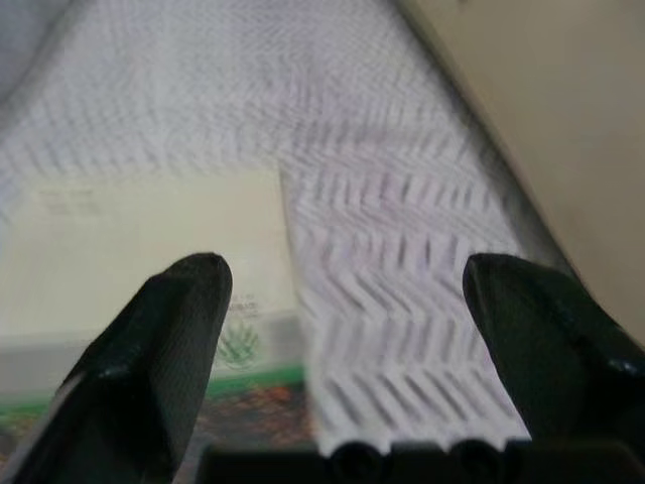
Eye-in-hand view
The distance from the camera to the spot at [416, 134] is 364 millimeters.
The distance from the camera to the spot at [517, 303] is 79 millimeters.
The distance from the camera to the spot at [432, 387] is 222 millimeters.
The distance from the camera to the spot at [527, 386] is 76 millimeters.
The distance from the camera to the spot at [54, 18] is 452 millimeters.
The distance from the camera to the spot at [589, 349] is 62 millimeters.
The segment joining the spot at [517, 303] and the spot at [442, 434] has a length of 157 millimeters.
